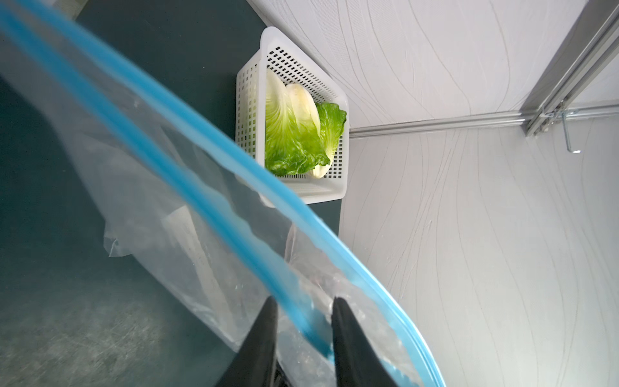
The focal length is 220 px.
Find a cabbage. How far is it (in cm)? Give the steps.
Position in the image: (332, 116)
Edges: (324, 174), (332, 103)
Size in the image = sqrt((332 - 324)**2 + (174 - 103)**2) = 71 px
Actual size ~ 16.7 cm
Distance from the camera = focal length * actual size / size in the image = 220 * 16.7 / 71 = 51.7 cm
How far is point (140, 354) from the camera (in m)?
0.286
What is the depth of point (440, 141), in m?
0.777
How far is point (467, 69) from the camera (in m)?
0.529
